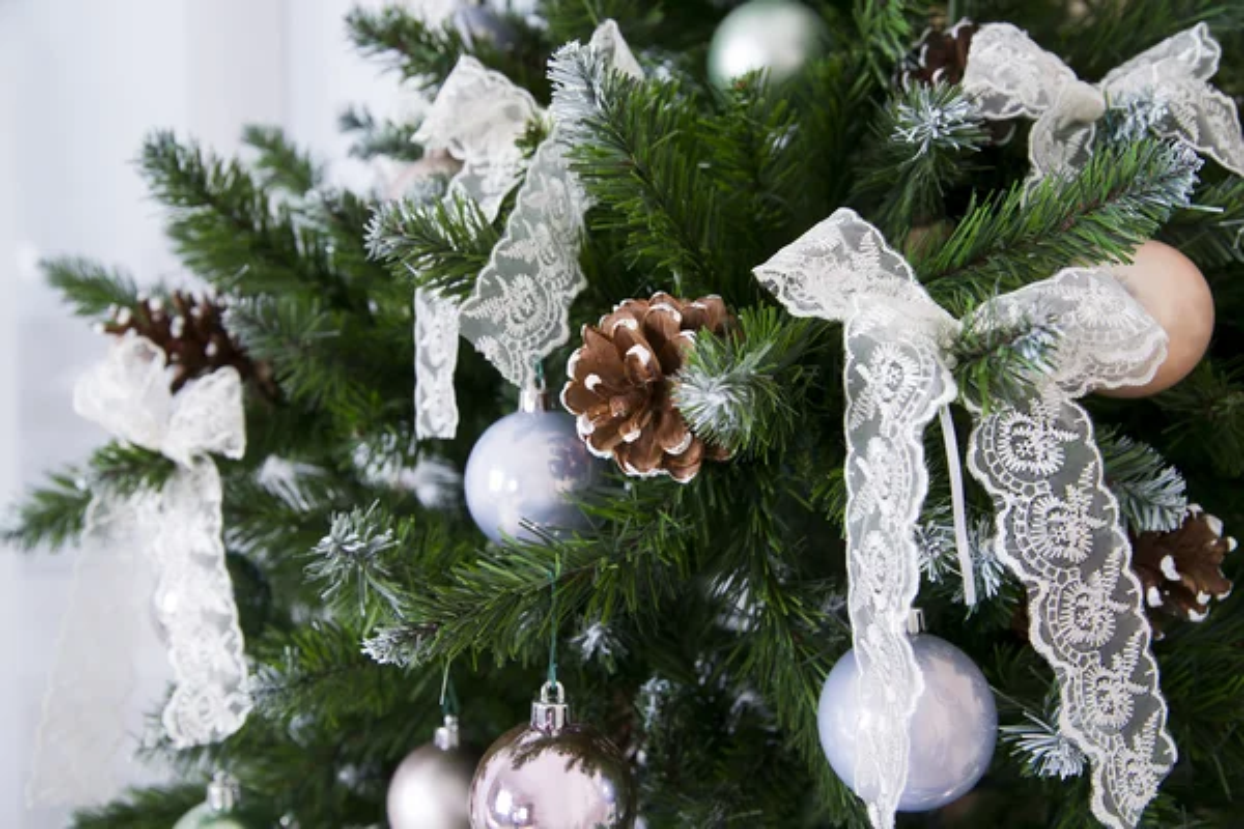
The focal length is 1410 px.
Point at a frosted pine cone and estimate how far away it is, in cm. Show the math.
Location: (641, 384)
Endpoints: (631, 473), (656, 295)
Span in pixels = sqrt((656 - 631)^2 + (473 - 295)^2) = 180 px
True span: about 5.9 cm
Depth = focal length * true span / span in pixels = 1410 * 5.9 / 180 = 46.2 cm
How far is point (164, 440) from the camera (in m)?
0.585
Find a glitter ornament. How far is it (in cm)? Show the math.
Location: (929, 730)
Endpoints: (817, 718), (996, 732)
Span in pixels = sqrt((996 - 817)^2 + (732 - 718)^2) = 180 px
True span: about 5.9 cm
Depth = focal length * true span / span in pixels = 1410 * 5.9 / 180 = 46.2 cm
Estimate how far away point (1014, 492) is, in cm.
44.3
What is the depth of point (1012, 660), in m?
0.523
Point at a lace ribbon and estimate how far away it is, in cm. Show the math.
Location: (173, 564)
Endpoints: (110, 792), (164, 357)
Span in pixels = sqrt((164 - 110)^2 + (792 - 357)^2) = 438 px
True span: about 18.3 cm
Depth = focal length * true span / span in pixels = 1410 * 18.3 / 438 = 58.9 cm
